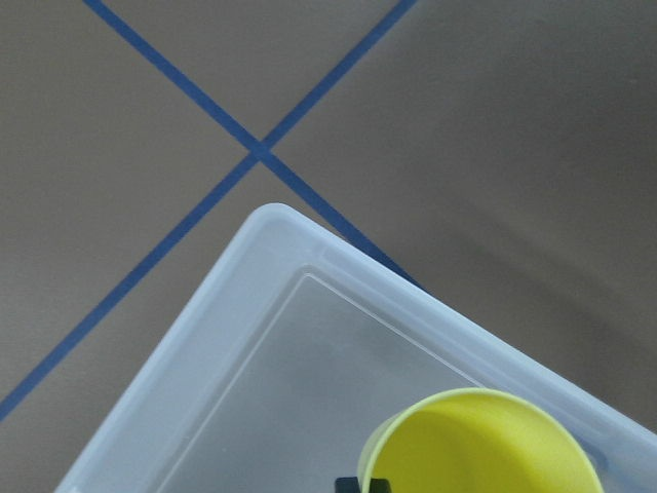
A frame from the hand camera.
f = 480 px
Tell me the distance between the point at (x=604, y=479) and the point at (x=391, y=205). Answer in mm. Return JSON.
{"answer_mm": 211}
Could you tell me how far apart the point at (x=92, y=417) and the point at (x=302, y=359) really are in mm? Return JSON.
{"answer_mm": 153}
Quick one: the point at (x=92, y=417) or the point at (x=604, y=479), which is farther out from the camera? Return JSON.
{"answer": "point at (x=92, y=417)"}
Is the gap between the camera and the point at (x=532, y=117) smaller than 200mm? Return JSON.
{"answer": false}
Determine whether the point at (x=75, y=176) or the point at (x=302, y=359) is closer to the camera. Return JSON.
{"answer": "point at (x=302, y=359)"}
Estimate the distance between the camera and the point at (x=391, y=205). Answer in mm. Return JSON.
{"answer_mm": 333}
The point at (x=532, y=117) and the point at (x=75, y=176): distance in mm? Return JSON.
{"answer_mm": 343}
Can you tell how far the point at (x=456, y=220) is from the camera in mm? Return JSON.
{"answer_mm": 325}
